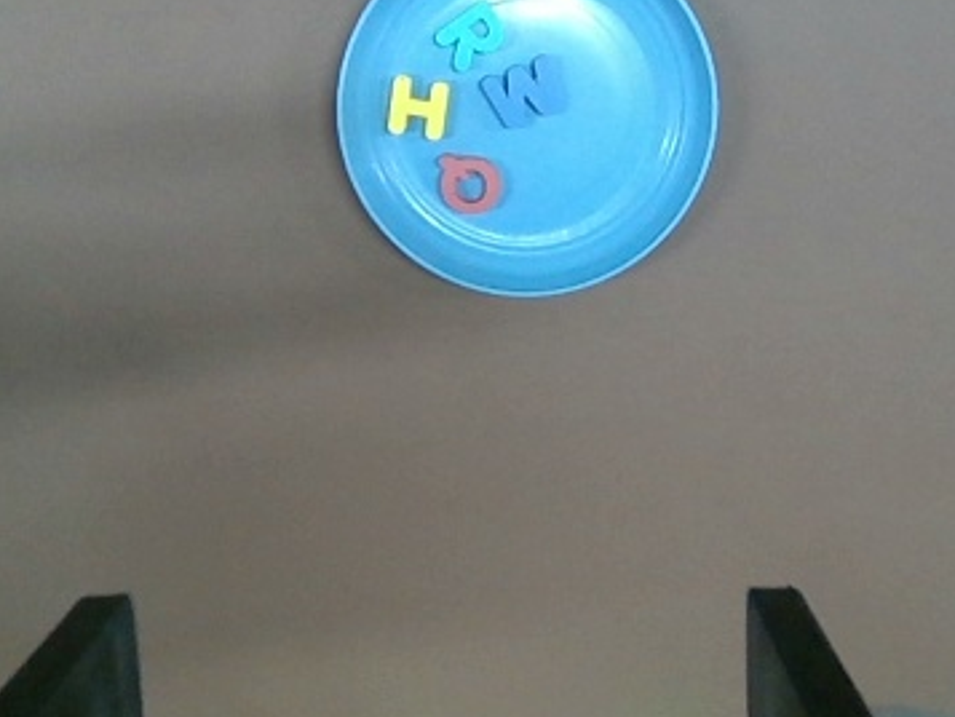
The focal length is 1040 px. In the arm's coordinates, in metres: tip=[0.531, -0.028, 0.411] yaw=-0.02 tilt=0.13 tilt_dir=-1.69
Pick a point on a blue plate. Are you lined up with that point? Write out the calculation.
Blue plate: at (528, 76)
Spot straight below the gripper: (495, 154)
Error right in the picture ~ 0.018 m
Error up in the picture ~ 0.042 m
Picture right, in the arm's axes = (cos(yaw), sin(yaw)) = (cos(-0.02), sin(-0.02)) = (1.000, -0.020)
Picture up, in the arm's axes = (-sin(yaw), cos(yaw)) = (0.020, 1.000)
Move = error right * picture right + error up * picture up = 0.018 * (1.000, -0.020) + 0.042 * (0.020, 1.000) = (0.019, 0.042) m
New position = tip + move = (0.531, -0.028) + (0.019, 0.042) = (0.550, 0.014) m
Length of the move = sqrt(0.019**2 + 0.042**2) = 0.046 m
Lined up (within 0.02 m)? 0.046 >= 0.02, so no
